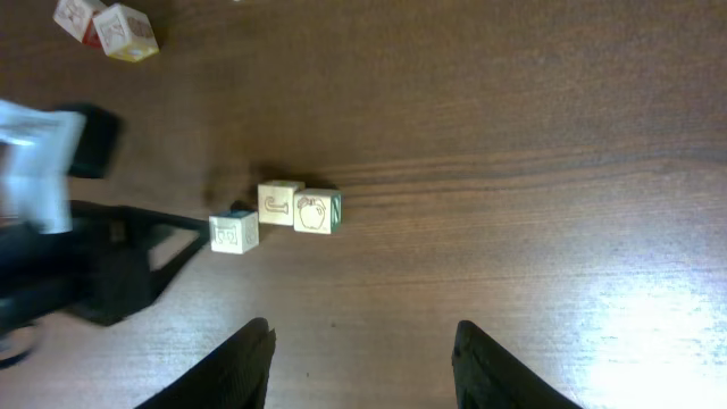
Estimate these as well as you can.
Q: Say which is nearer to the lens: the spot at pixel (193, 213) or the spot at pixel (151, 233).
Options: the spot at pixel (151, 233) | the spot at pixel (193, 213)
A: the spot at pixel (151, 233)
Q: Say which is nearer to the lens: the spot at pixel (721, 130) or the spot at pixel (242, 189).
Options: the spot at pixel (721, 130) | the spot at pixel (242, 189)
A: the spot at pixel (721, 130)
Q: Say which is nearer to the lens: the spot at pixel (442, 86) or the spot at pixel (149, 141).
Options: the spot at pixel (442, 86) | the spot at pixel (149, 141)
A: the spot at pixel (442, 86)
